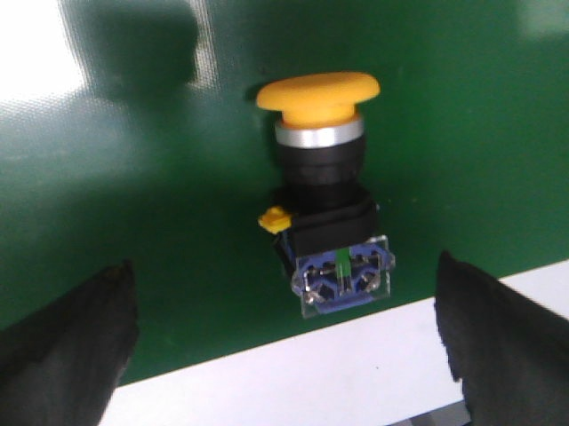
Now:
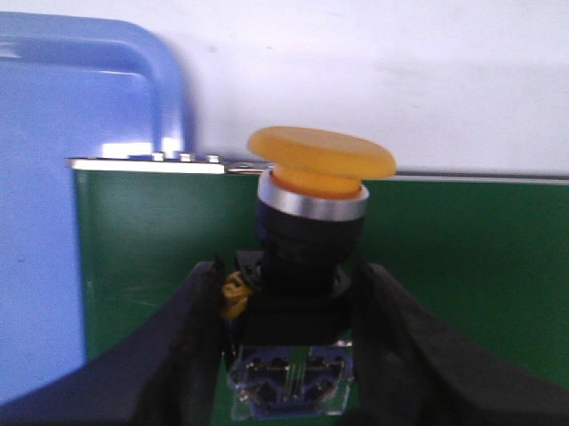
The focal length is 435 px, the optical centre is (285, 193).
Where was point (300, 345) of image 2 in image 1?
moved
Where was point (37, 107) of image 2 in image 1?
out of view
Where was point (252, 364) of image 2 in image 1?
moved
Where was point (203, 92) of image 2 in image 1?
out of view
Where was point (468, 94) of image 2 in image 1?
out of view
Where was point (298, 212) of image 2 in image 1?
moved
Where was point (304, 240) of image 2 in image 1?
moved
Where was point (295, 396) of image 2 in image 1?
moved
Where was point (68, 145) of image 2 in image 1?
out of view
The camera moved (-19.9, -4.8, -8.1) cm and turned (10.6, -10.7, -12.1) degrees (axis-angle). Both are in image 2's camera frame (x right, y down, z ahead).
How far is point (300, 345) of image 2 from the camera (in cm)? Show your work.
Match in image 1: it moved, so can't triangulate
Depth ~ 12.3 cm
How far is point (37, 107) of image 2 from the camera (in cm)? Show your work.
Match in image 1: out of view, so can't triangulate
Depth ~ 27.5 cm
